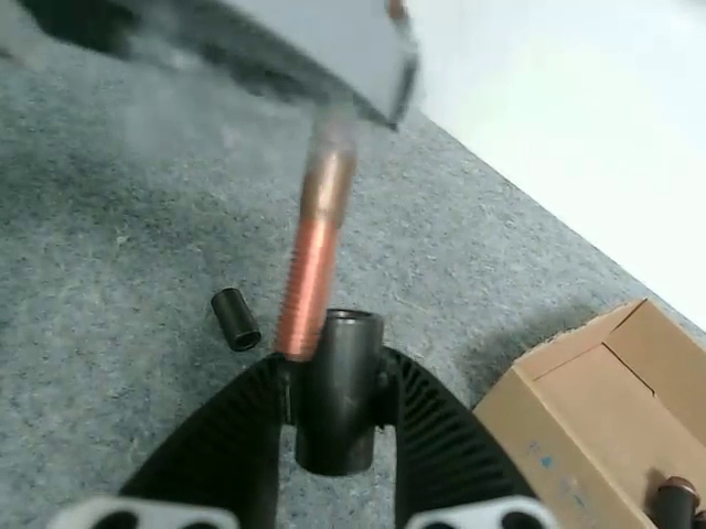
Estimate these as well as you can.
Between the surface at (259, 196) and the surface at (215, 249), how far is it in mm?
71 mm

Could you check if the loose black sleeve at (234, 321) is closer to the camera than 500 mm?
yes

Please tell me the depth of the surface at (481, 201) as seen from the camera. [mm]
486 mm

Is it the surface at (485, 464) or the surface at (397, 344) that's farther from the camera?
the surface at (397, 344)

